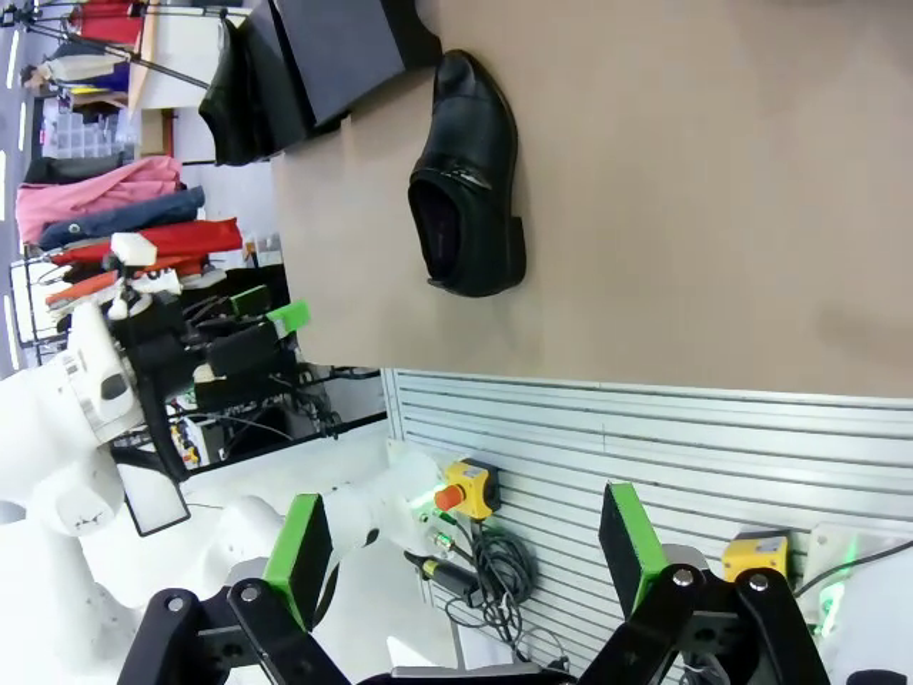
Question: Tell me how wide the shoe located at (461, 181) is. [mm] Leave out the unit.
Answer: 101

